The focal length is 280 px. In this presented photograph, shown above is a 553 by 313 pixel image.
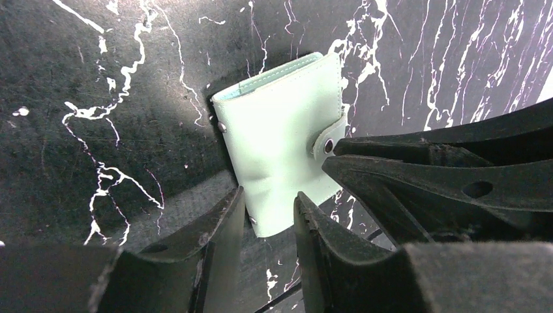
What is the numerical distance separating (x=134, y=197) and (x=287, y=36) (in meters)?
0.118

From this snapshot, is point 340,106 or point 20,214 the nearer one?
point 20,214

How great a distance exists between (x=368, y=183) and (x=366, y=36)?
0.106m

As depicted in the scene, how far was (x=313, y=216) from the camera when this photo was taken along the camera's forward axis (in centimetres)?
10.1

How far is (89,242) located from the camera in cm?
13.8

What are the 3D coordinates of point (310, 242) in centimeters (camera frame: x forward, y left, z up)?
(8.3, -1.2, -2.4)

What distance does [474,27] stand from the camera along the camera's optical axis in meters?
0.273

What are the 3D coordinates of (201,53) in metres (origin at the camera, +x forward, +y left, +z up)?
(0.133, 0.033, 0.050)

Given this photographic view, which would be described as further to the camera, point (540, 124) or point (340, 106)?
point (340, 106)

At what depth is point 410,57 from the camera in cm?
23.1

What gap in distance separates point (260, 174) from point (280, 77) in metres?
0.055

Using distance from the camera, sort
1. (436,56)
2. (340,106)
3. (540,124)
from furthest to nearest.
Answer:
(436,56)
(340,106)
(540,124)

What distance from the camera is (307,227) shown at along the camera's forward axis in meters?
0.092

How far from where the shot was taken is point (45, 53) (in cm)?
10.1

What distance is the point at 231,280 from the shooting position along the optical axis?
105 mm

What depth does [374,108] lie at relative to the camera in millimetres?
230

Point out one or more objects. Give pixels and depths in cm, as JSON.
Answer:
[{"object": "card holder", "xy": [277, 143], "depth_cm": 15.7}]

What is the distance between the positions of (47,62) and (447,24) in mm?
287
